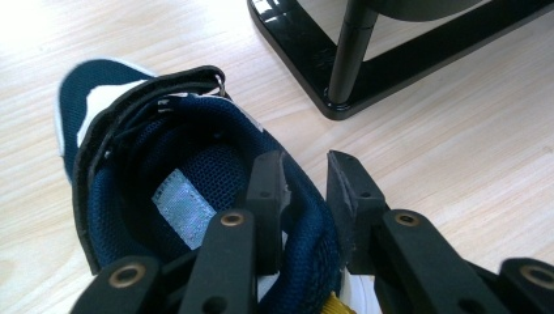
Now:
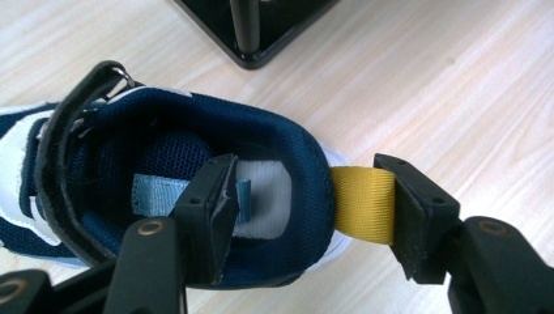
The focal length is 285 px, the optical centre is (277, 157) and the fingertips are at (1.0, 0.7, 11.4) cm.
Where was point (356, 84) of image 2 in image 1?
[438, 152]
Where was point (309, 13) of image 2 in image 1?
[399, 79]
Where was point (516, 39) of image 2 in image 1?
out of view
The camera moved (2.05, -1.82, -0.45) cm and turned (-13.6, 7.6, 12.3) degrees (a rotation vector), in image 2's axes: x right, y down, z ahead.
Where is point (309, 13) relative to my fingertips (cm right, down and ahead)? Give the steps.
Match in image 1: (399, 79)
Lens distortion: small
Corrected for the turn = (399, 79) rotated by (13.6, -7.6, -12.3) degrees = (339, -17)
Disparity in x = 339 − 309 = 30 px
Pixels from centre = 339 − 277 = 62 px
Depth = (focal length × move right − pixels from centre × move ahead) / disparity = (285 × 2.05 − 62 × (-0.45)) / 30 = (584.25 − (-27.9)) / 30 = 612.15 / 30 = 20.4 cm
Right of the camera = (x − centre x) × depth / focal length = (309 − 277) × 20.4 / 285 = 2.3 cm
Down from the camera = (y − centre y) × depth / focal length = (13 − 157) × 20.4 / 285 = -10.3 cm
From the fingertips = (right, down, depth) − fingertips = (2.3, -10.3, 20.4) − (1.0, 0.7, 11.4) = (1.3, -11.0, 9.0) cm
If I closed now, would that point be between the fingertips? no
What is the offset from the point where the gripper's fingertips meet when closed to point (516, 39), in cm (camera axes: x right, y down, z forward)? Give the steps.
Match in image 1: out of view, so can't triangulate
Depth by eye ≈ 21.3 cm
Right of the camera ≈ 18.1 cm
Down from the camera ≈ -8.9 cm
From the fingertips = (right, down, depth) − fingertips = (18.1, -8.9, 21.3) − (1.0, 0.7, 11.4) = (17.1, -9.6, 9.9) cm
If I closed now, would that point be between the fingertips? no
